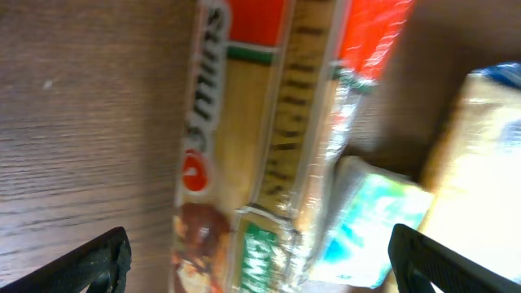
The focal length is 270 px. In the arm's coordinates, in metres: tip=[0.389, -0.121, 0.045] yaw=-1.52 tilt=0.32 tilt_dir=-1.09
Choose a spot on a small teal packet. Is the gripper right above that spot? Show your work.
Small teal packet: pixel (386, 202)
Going straight down, the gripper lands at: (230, 177)
Offset right in the picture ≈ 0.080 m
Offset up in the picture ≈ -0.012 m
Picture right, in the arm's axes = (cos(yaw), sin(yaw)) = (cos(-1.52), sin(-1.52)) = (0.051, -0.999)
Picture up, in the arm's axes = (-sin(yaw), cos(yaw)) = (0.999, 0.051)
Move = offset right × picture right + offset up × picture up = 0.080 × (0.051, -0.999) + (-0.012) × (0.999, 0.051) = (-0.008, -0.081) m
Target = tip + move = (0.389, -0.121) + (-0.008, -0.081) = (0.381, -0.202) m
Length of the move = √((-0.008)² + (-0.081)²) = 0.081 m
Lined up (within 0.02 m)? 0.081 ≥ 0.02, so no
